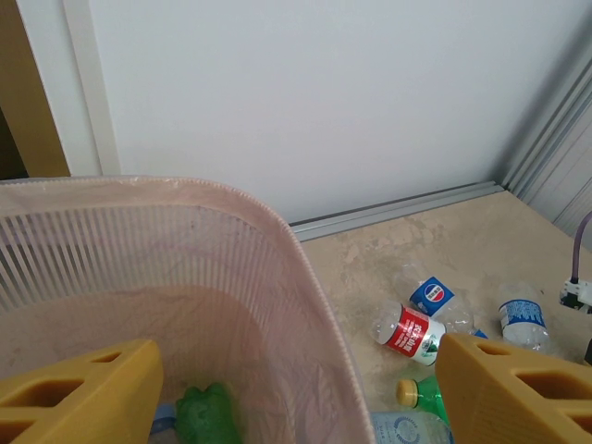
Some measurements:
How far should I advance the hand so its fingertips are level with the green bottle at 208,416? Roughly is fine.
The green bottle at 208,416 is 166 mm ahead.

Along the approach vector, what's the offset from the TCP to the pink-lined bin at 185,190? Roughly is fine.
Close to 161 mm.

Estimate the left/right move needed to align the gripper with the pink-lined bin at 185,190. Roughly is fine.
Maybe 75 mm left.

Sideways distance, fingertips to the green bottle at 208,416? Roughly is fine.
Looks like 86 mm left.

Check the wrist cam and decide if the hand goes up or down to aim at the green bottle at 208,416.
I'd say down.

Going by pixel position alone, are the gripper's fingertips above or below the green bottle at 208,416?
In the photo, the gripper's fingertips are above the green bottle at 208,416.

